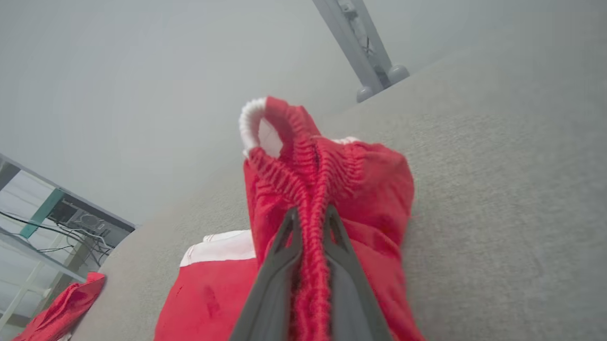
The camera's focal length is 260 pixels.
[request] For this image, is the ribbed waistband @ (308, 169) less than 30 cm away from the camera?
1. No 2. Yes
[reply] 2. Yes
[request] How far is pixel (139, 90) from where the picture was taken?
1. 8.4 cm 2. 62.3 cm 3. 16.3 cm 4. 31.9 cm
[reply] 2. 62.3 cm
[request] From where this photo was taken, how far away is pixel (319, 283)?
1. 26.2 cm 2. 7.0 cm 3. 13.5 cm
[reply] 2. 7.0 cm
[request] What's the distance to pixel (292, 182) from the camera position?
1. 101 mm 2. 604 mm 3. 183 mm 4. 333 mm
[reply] 1. 101 mm
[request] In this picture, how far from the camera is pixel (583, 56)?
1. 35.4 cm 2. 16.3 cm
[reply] 2. 16.3 cm
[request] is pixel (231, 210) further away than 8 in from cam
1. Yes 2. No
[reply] 1. Yes
